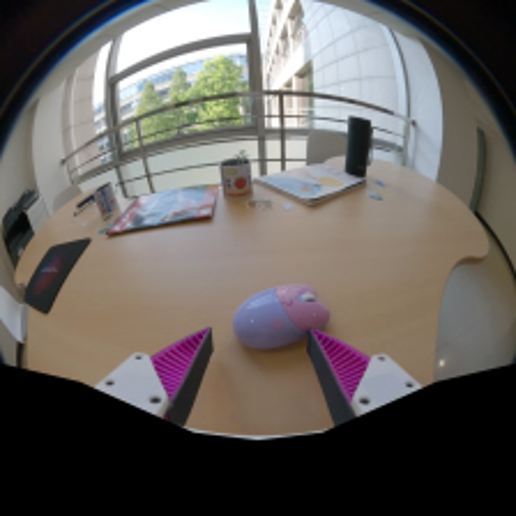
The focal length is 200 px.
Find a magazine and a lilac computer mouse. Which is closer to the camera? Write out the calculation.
Magazine: pixel (162, 210), depth ~ 43.6 cm
Lilac computer mouse: pixel (277, 319), depth ~ 18.1 cm
Depths: 18.1 < 43.6
Closer: lilac computer mouse
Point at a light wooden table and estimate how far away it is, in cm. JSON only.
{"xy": [254, 254], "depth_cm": 30.8}
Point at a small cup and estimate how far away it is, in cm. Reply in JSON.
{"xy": [236, 173], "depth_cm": 41.5}
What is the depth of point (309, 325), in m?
0.184
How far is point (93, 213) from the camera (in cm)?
52.2
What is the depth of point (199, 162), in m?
1.660
